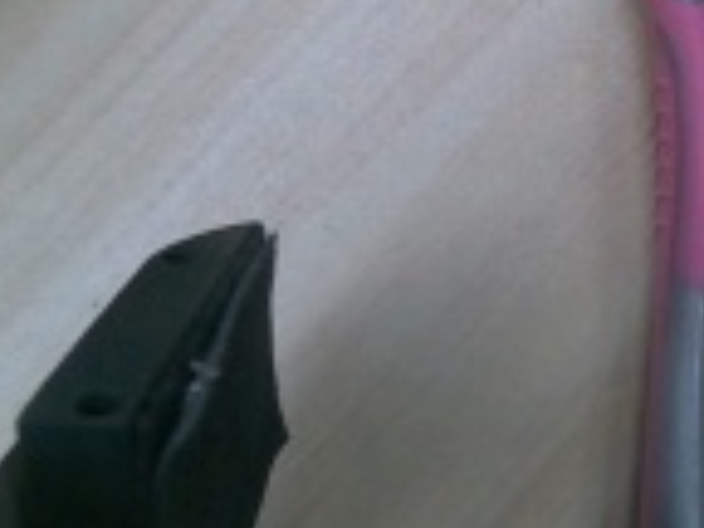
Distance between the pink toothbrush at pixel (x=682, y=378) and point (x=56, y=95) please
[centimeters] A rough figure will do. Tell me briefly. Best guess: 9 centimeters.
Looking at this photo, what's the depth of the pink toothbrush at pixel (x=682, y=378)? [centimeters] A rough figure will do. Tell me briefly. That's 13 centimeters.
Checking: how far is point (x=56, y=95) from my camera right now? [centimeters] A rough figure will do. Tell me briefly. Approximately 14 centimeters.
Let me know the depth of point (x=432, y=515). [centimeters] A rough figure will do. Tell me briefly. It's about 14 centimeters away.
Report the depth value at point (x=657, y=452). [centimeters] A rough figure will do. Tell me briefly. About 13 centimeters from the camera.
